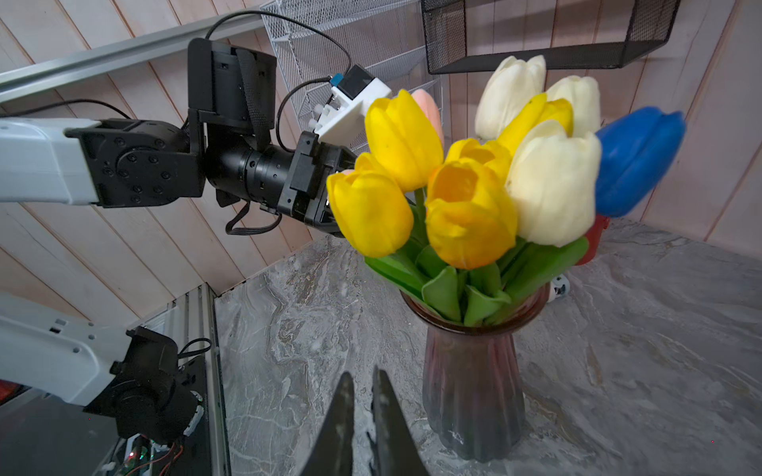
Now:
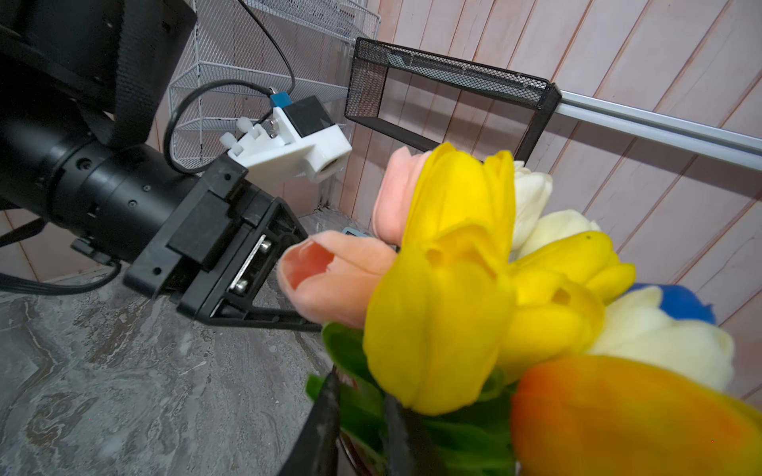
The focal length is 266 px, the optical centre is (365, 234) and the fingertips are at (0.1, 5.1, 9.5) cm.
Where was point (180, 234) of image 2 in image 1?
[294, 180]
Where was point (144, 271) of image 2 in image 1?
[283, 202]
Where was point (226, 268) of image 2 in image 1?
[321, 195]
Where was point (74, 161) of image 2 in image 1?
[248, 164]
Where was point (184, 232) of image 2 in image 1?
[295, 179]
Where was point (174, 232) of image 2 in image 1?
[291, 180]
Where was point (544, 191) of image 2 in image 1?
[528, 75]
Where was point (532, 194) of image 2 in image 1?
[511, 83]
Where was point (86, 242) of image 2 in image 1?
[264, 204]
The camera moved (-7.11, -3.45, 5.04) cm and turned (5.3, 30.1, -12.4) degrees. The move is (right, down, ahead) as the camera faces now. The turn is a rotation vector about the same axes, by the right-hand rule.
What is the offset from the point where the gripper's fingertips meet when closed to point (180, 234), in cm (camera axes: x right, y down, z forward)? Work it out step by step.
Same point in image 1: (294, 180)
Lens distortion: small, but non-square pixels can throw off triangulation
Estimated depth ≈ 11.3 cm
Right of the camera = (x − centre x) × depth / focal length = (180 − 365) × 11.3 / 266 = -7.9 cm
Down from the camera = (y − centre y) × depth / focal length = (234 − 234) × 11.3 / 266 = 0.0 cm
From the fingertips = (right, down, depth) − fingertips = (-7.9, 0.0, 11.3) − (0.1, 5.1, 9.5) = (-8.0, -5.1, 1.8) cm
Between the fingers? no
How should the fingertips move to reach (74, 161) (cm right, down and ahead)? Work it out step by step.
Same point in image 1: (248, 164)
Lens distortion: small, but non-square pixels can throw off triangulation
Estimated depth ≈ 12.0 cm
Right of the camera ≈ -13.2 cm
Down from the camera ≈ -3.1 cm
From the fingertips = (right, down, depth) − fingertips = (-13.2, -3.1, 12.0) − (0.1, 5.1, 9.5) = (-13.3, -8.2, 2.5) cm
Between the fingers? no
